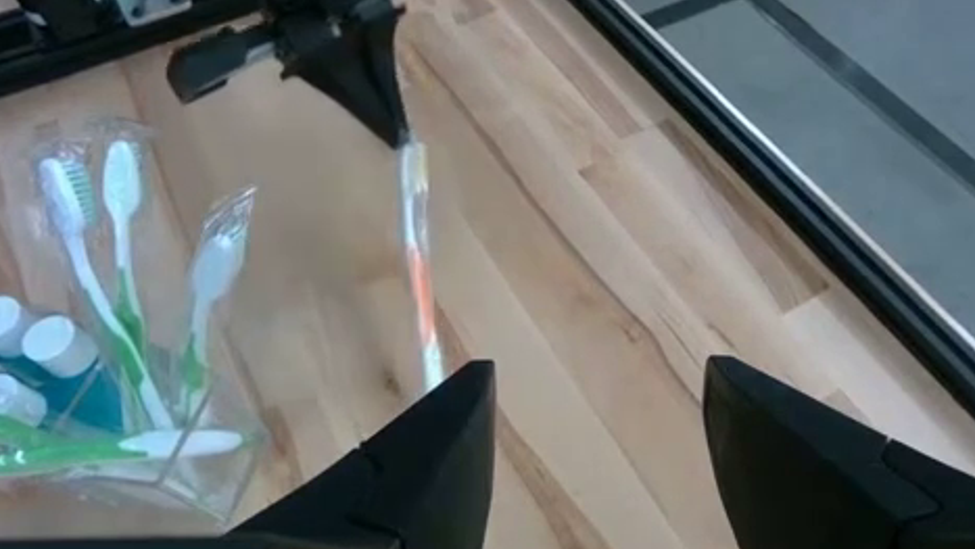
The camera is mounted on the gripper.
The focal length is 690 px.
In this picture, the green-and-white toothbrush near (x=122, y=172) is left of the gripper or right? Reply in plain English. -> Looks like left.
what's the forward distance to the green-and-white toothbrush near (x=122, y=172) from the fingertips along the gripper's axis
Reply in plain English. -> Approximately 7.2 inches.
